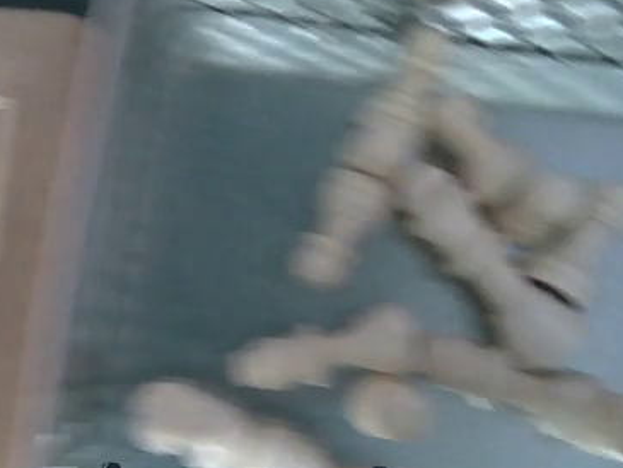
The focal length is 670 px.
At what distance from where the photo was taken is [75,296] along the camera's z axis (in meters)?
0.14

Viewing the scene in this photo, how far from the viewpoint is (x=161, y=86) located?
0.591 feet

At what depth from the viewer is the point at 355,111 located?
0.18 m

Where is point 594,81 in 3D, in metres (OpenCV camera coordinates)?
(0.074, -0.040, 0.188)

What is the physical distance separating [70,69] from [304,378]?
9.4cm

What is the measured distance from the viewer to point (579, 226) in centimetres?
17.0

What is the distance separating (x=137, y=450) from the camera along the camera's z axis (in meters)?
0.16

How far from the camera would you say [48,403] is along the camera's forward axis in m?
0.12

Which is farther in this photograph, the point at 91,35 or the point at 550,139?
the point at 550,139

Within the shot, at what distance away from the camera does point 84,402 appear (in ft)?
0.50

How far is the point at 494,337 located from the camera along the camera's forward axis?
6.71 inches

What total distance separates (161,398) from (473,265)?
8.2 cm

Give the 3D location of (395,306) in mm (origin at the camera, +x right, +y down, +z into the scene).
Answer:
(21, 19, 175)

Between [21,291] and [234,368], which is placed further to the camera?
[234,368]

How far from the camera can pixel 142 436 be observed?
6.16 inches

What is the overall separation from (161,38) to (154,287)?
0.07 m

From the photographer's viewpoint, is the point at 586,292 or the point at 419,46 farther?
the point at 419,46

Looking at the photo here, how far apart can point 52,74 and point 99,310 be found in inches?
2.29

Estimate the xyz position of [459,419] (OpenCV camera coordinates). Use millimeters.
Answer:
(37, 47, 173)

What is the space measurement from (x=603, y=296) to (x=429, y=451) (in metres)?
0.06

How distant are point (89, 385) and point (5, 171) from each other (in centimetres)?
5.5
